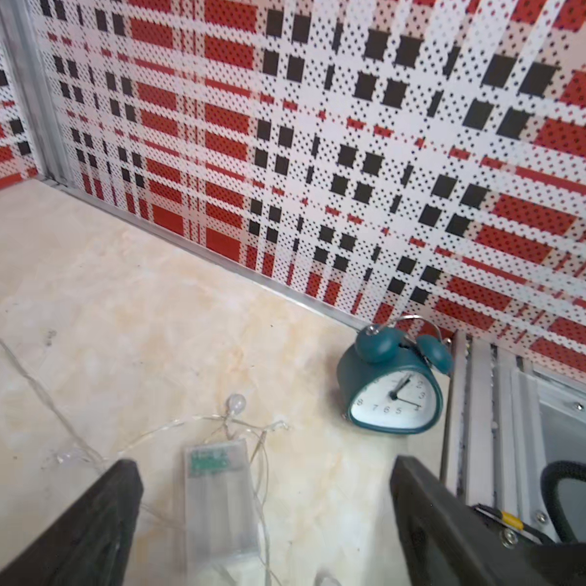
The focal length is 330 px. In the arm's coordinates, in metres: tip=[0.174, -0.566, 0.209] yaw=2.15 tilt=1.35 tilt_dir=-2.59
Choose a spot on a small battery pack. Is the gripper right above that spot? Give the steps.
Small battery pack: pixel (220, 505)
Going straight down, the gripper lands: below the image
Gap right in the image ≈ -0.011 m
Gap up in the image ≈ 0.058 m
Image right, in the arm's axes = (cos(yaw), sin(yaw)) = (cos(2.15), sin(2.15)) = (-0.547, 0.837)
Image up, in the arm's axes = (-sin(yaw), cos(yaw)) = (-0.837, -0.547)
Move = gap right · image right + gap up · image up = -0.011 · (-0.547, 0.837) + 0.058 · (-0.837, -0.547) = (-0.043, -0.041) m
New position = tip + move = (0.174, -0.566) + (-0.043, -0.041) = (0.131, -0.607) m
Distance to move = √((-0.043)² + (-0.041)²) = 0.059 m
Lined up (within 0.02 m)? 0.059 ≥ 0.02, so no
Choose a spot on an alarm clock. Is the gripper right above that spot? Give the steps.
Alarm clock: pixel (391, 391)
Going straight down, the gripper lands: below the image
Gap right in the image ≈ 0.127 m
Gap up in the image ≈ 0.128 m
Image right, in the arm's axes = (cos(yaw), sin(yaw)) = (cos(2.15), sin(2.15)) = (-0.547, 0.837)
Image up, in the arm's axes = (-sin(yaw), cos(yaw)) = (-0.837, -0.547)
Move = gap right · image right + gap up · image up = 0.127 · (-0.547, 0.837) + 0.128 · (-0.837, -0.547) = (-0.177, 0.036) m
New position = tip + move = (0.174, -0.566) + (-0.177, 0.036) = (-0.003, -0.530) m
Distance to move = √((-0.177)² + 0.036²) = 0.181 m
Lined up (within 0.02 m)? 0.181 ≥ 0.02, so no
